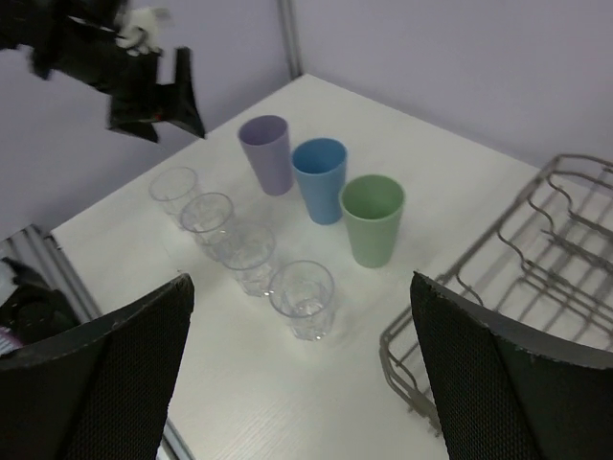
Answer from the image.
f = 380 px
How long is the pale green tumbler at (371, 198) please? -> 14 cm
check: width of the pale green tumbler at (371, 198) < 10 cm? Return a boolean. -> true
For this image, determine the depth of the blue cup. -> 61 cm
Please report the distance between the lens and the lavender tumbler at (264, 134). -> 67 cm
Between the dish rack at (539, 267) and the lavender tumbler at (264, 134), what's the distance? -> 49 cm
